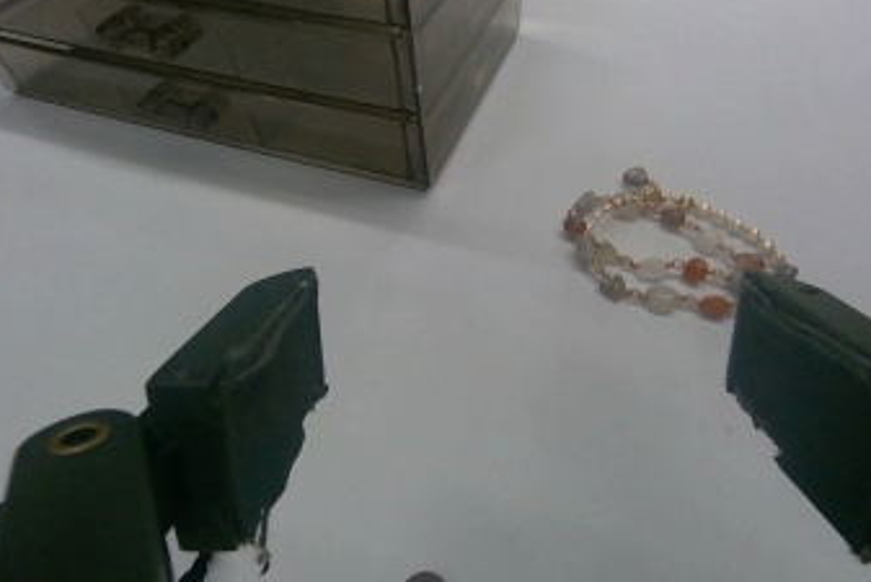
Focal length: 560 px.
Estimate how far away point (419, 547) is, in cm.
15.5
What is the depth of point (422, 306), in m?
0.202
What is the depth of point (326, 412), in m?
0.179
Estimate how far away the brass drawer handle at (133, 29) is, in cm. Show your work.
Actual size ≈ 3.8 cm
Endpoints: (100, 24), (194, 40)
Apparent size = √((194 - 100)² + (40 - 24)²) = 95 px
Depth = focal length · actual size / apparent size = 560 · 3.8 / 95 = 22.4 cm
